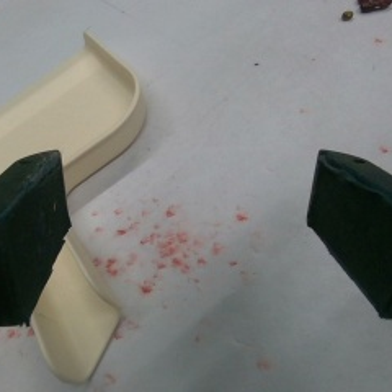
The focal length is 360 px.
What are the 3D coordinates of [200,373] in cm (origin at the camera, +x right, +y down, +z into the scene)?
(0.1, 6.4, 12.7)

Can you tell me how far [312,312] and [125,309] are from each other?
73 millimetres

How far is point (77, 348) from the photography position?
137 mm

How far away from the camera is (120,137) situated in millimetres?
177

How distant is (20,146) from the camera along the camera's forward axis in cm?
20.5

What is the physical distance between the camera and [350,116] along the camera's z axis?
0.17m

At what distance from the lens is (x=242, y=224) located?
154 mm

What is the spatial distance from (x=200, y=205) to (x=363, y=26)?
0.14 meters

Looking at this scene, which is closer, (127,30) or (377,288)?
(377,288)

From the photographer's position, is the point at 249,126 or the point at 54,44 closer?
the point at 249,126

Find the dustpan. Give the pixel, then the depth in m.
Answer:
(2, 154), 0.205 m

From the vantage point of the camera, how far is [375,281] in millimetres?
84

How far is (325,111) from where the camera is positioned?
0.18 meters

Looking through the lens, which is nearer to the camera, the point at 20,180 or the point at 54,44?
the point at 20,180

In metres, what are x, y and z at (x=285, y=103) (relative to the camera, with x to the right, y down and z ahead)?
(0.045, -0.047, 0.184)

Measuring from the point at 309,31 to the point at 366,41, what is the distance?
3.1 cm

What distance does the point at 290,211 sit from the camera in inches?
6.03

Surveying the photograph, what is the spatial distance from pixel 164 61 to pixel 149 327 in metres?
0.16
